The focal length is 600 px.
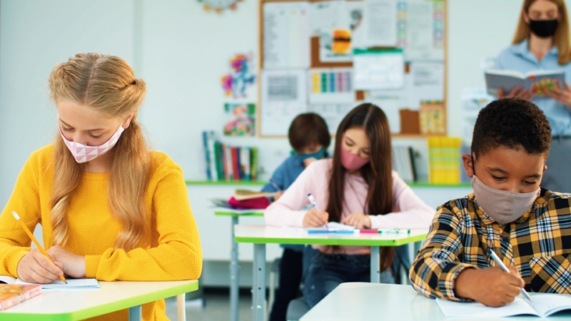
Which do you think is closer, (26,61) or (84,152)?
(84,152)

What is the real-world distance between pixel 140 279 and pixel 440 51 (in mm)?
3745

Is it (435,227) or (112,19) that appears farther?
(112,19)

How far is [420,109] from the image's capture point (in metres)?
4.65

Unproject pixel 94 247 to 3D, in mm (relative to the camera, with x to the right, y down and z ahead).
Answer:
(-509, 233, 1599)

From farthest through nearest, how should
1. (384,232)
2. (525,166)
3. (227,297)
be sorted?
(227,297) > (384,232) > (525,166)

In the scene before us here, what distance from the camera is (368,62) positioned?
15.4 feet

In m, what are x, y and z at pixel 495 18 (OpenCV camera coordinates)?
(1.60, -1.08, 4.57)

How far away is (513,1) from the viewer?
4.55m

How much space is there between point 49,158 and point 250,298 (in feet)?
10.5

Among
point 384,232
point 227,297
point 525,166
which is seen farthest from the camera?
point 227,297

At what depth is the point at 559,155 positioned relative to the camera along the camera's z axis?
2.53 meters

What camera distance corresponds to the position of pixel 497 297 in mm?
1104

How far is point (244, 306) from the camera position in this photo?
172 inches

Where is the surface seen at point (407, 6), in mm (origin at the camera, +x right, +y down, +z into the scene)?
(944, -1194, 4656)

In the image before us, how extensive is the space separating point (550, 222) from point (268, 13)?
376 cm

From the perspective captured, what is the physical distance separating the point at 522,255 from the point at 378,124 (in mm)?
1335

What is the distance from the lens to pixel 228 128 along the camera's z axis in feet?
16.0

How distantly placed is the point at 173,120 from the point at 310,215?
9.08 feet

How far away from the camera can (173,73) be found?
16.3 ft

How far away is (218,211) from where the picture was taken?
3090 mm

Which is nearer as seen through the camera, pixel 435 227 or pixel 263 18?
pixel 435 227

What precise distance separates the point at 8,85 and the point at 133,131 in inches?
145
